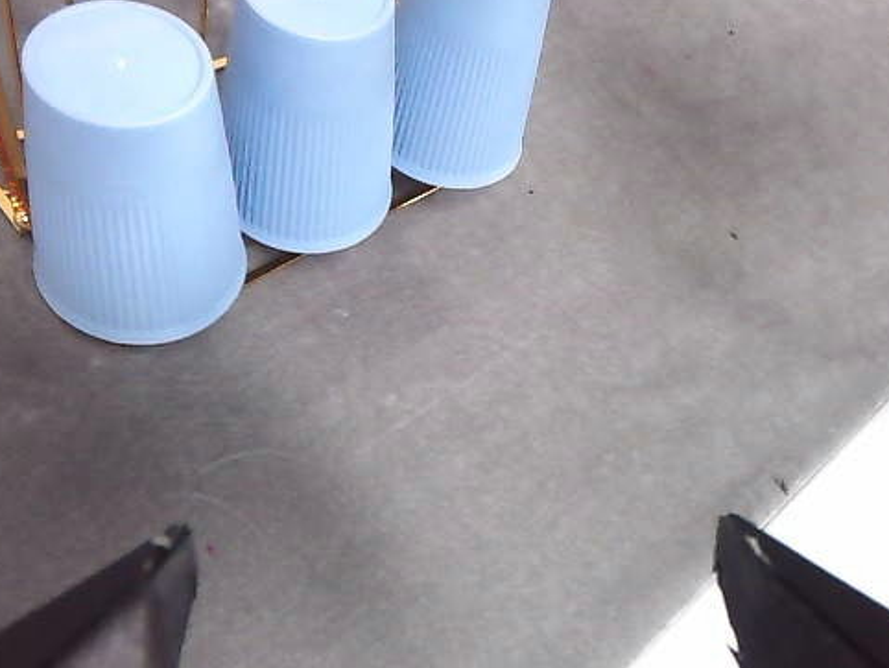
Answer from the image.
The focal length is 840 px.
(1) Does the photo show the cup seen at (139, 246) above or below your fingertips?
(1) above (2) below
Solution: 1
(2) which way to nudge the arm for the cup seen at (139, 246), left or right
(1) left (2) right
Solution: 1
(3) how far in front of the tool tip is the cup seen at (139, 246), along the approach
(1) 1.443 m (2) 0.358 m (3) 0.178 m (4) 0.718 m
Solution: 3
